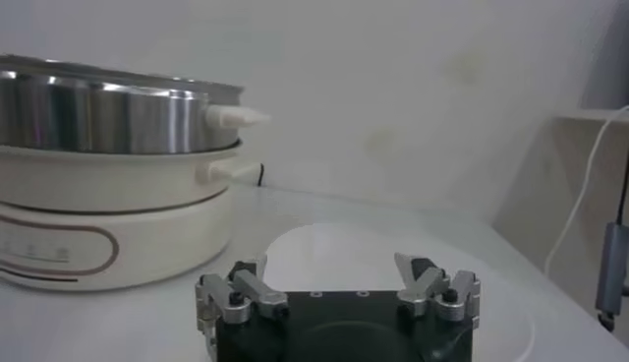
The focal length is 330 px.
> How far is the plate near x=334, y=246 from the spot at x=214, y=53 in m? Leave out the unit.
0.516
> The spot at x=214, y=53 is how far from the camera in m? Leave out the unit.
0.719
> How far back from the lens is the spot at x=224, y=212 in m? Leave out the unit.
0.416
> Report the depth value at the plate near x=334, y=246. Answer in m. Leave out the unit.
0.480
> For this image, determine the depth of the spot at x=324, y=201. Answer in m. Leave out the unit.
0.722
> farther from camera: the spot at x=165, y=241 than the spot at x=59, y=83?
Yes.
> Give me the depth of the spot at x=487, y=328. Answer in m. Leave out the unit.
0.336
> From the viewpoint of this shot, is the spot at x=95, y=303 under 0.5 metres away?
Yes.
